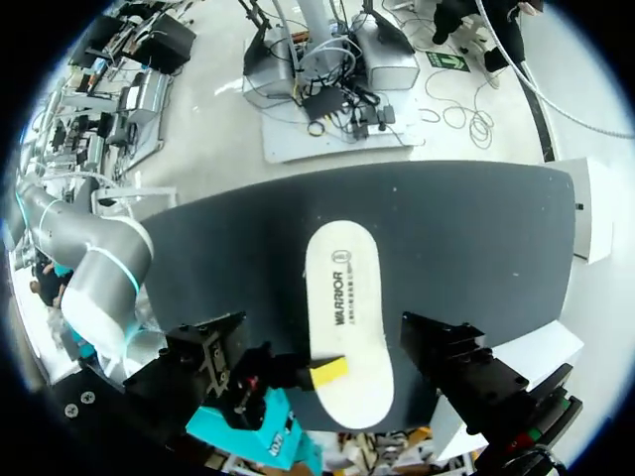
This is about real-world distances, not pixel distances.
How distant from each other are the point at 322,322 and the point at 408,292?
0.641 feet

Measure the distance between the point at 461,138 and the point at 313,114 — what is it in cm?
80.3

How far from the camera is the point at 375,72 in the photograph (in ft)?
2.122

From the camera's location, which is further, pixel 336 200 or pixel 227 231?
pixel 227 231

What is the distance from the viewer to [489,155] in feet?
2.740

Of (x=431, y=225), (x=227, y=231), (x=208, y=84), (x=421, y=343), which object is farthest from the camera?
(x=208, y=84)

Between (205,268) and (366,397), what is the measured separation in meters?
0.373

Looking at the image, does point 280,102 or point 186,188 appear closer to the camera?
point 280,102

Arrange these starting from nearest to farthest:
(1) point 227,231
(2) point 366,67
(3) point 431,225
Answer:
(3) point 431,225
(1) point 227,231
(2) point 366,67

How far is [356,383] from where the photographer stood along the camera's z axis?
0.185m

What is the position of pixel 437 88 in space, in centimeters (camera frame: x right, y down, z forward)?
(64.3, -88.1, 81.3)

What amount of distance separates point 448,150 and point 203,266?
3.827 feet

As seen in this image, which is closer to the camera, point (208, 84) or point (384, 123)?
point (384, 123)

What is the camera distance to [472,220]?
0.925ft

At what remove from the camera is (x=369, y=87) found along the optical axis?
77.5 centimetres

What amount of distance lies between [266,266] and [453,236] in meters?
0.321

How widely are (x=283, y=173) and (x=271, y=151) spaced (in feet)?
0.441

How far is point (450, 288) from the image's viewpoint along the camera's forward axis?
309 millimetres

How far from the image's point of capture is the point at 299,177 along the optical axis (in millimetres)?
321

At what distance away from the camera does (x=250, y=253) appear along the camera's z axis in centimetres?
35.7

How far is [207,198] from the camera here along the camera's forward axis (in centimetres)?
35.6

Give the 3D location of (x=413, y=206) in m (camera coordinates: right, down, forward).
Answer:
(0.136, -0.057, 0.297)

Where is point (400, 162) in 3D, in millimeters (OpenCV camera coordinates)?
(118, -126, 290)
